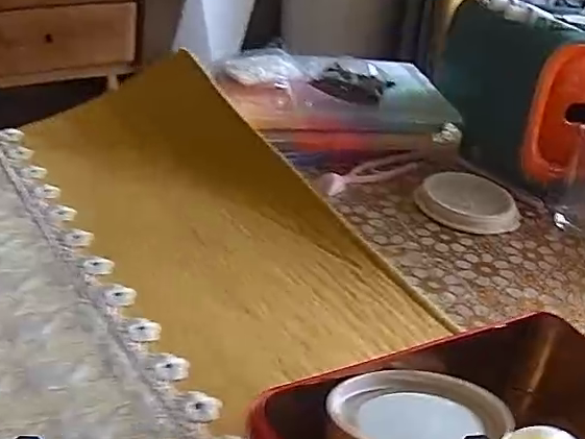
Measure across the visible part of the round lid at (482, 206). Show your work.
Actual size ~ 8.2 cm
Edge pixels: (418, 188), (518, 217)
Size in pixels = sqrt((518 - 418)**2 + (217 - 188)**2) = 104 px
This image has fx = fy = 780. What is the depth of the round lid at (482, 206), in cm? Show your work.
Distance = focal length * actual size / size in pixels = 780 * 8.2 / 104 = 61.5 cm
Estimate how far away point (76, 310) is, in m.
0.452
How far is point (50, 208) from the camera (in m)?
0.544
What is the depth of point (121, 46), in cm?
166.5
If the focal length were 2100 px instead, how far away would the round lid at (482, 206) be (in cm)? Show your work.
Distance = focal length * actual size / size in pixels = 2100 * 8.2 / 104 = 165.6 cm
